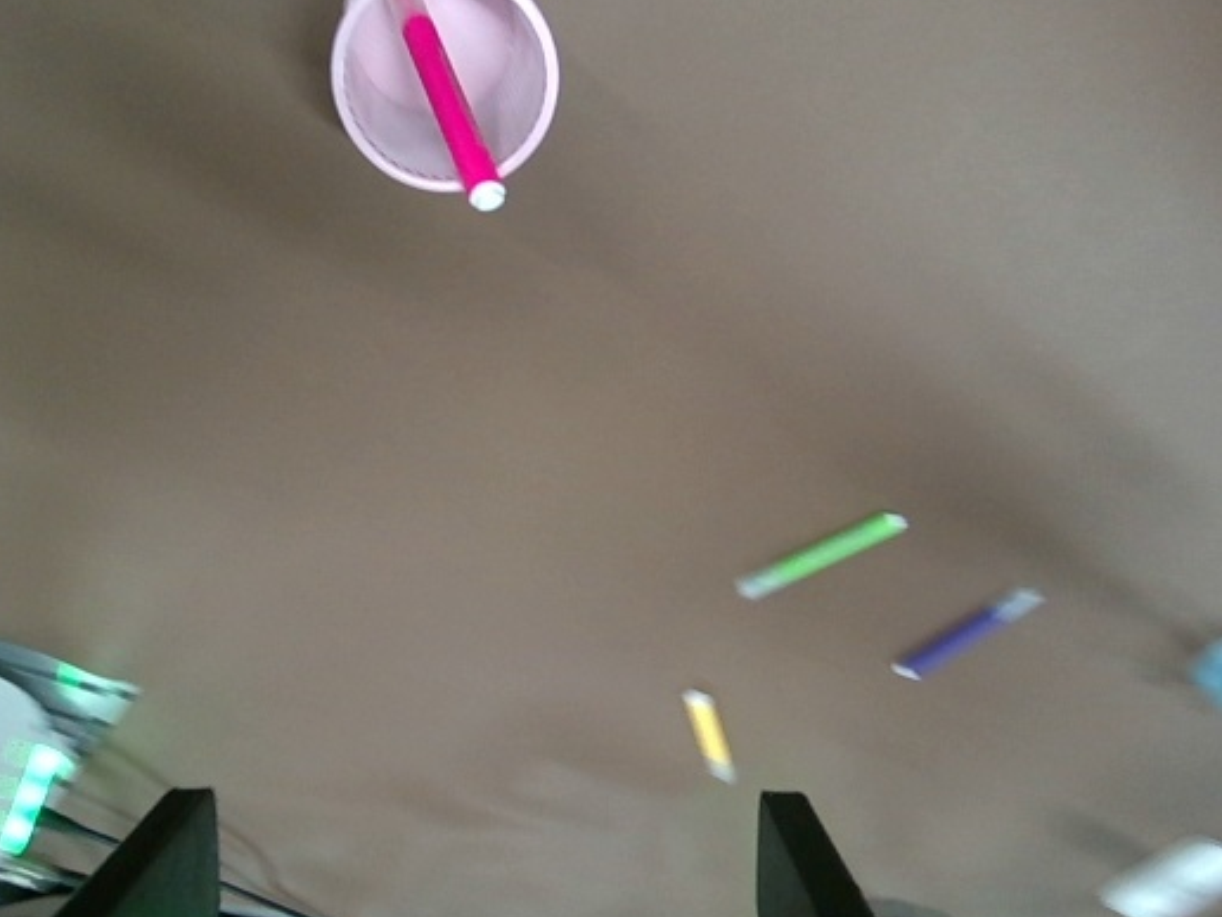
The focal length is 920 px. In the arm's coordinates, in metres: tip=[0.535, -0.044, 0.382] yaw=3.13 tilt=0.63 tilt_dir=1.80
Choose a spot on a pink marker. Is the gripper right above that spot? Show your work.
Pink marker: pixel (477, 169)
Where the gripper would land: (399, 161)
Gap right in the image: about 0.031 m
Gap up in the image: about 0.004 m
Image right, in the arm's axes = (cos(yaw), sin(yaw)) = (cos(3.13), sin(3.13)) = (-1.000, 0.012)
Image up, in the arm's axes = (-sin(yaw), cos(yaw)) = (-0.012, -1.000)
Move = gap right * image right + gap up * image up = 0.031 * (-1.000, 0.012) + 0.004 * (-0.012, -1.000) = (-0.031, -0.004) m
New position = tip + move = (0.535, -0.044) + (-0.031, -0.004) = (0.504, -0.048) m
Distance to move = sqrt((-0.031)^2 + (-0.004)^2) = 0.031 m
Lined up (within 0.02 m)? 0.031 >= 0.02, so no
